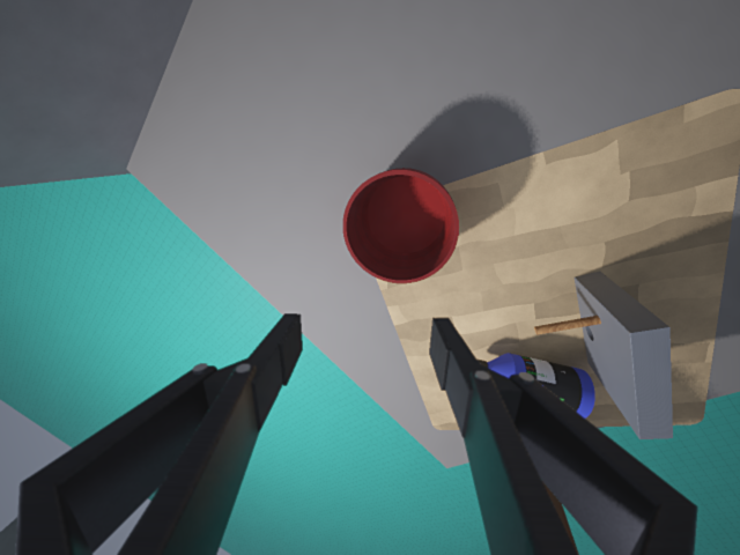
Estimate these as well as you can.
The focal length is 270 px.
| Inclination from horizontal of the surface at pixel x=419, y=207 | 0° |
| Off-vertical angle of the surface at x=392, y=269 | 3° |
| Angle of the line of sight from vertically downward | 30° |
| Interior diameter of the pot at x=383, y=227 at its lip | 117 mm |
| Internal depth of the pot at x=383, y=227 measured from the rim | 68 mm |
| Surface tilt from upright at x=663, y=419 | 90° |
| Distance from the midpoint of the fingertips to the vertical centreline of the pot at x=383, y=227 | 7 mm |
